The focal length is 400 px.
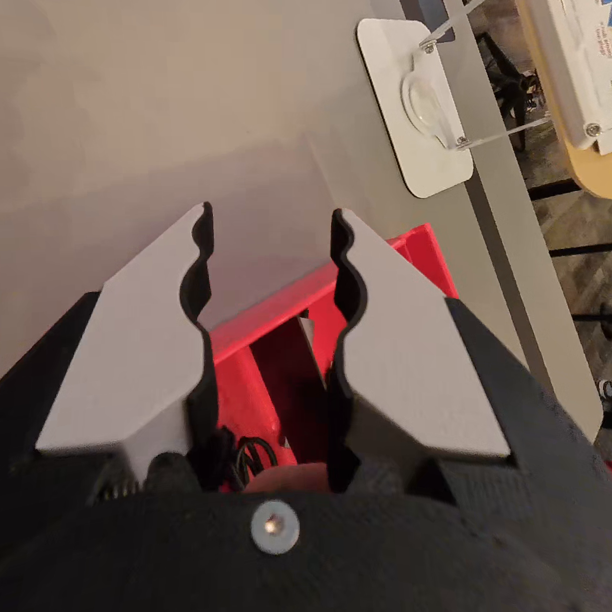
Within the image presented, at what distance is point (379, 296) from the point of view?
0.311 feet

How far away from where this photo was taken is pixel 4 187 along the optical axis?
0.736 feet

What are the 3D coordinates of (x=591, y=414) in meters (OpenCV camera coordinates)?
(0.473, 0.170, 0.761)

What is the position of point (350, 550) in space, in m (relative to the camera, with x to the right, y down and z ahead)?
(0.005, 0.028, 0.053)

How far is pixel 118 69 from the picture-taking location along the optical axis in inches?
10.51

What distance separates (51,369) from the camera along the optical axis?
0.072 metres

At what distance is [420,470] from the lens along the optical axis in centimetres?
7.0

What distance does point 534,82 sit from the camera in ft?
6.087

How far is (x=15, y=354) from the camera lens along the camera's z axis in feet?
0.756

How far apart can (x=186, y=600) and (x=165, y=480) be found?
16 millimetres

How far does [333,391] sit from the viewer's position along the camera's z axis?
0.274 ft

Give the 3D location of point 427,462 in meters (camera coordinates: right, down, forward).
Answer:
(0.018, 0.023, 0.068)

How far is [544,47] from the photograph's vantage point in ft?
1.175

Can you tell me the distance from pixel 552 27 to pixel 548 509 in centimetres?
43.0
